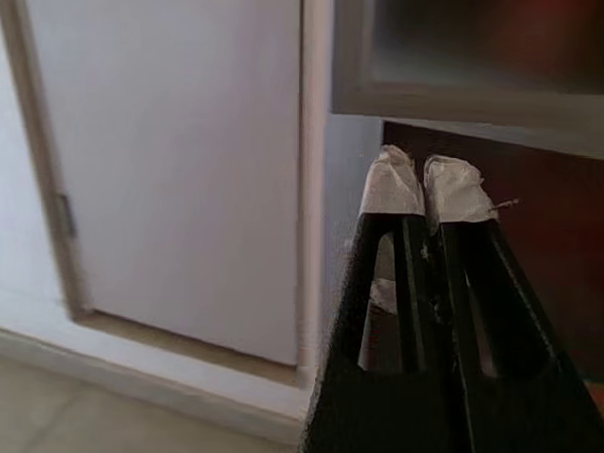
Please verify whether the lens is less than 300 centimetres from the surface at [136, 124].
Yes

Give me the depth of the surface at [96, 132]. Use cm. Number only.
123.9

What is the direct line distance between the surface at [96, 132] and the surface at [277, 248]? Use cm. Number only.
40.1

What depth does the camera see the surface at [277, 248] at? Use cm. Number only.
122.2

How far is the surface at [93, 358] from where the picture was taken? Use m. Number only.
1.588

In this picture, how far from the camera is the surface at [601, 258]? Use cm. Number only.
73.0

